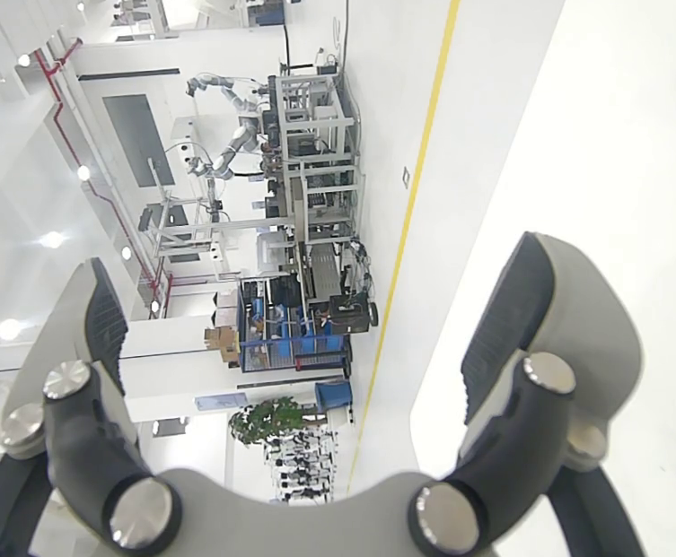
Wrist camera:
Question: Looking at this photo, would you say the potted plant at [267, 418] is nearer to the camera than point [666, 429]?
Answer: no

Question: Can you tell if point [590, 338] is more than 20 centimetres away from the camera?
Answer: no

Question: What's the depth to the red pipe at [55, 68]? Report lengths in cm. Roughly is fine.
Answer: 494

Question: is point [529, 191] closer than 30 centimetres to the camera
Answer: no

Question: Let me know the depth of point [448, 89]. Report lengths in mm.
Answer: 1979

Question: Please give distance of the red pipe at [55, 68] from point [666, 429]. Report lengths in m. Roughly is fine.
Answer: 6.98

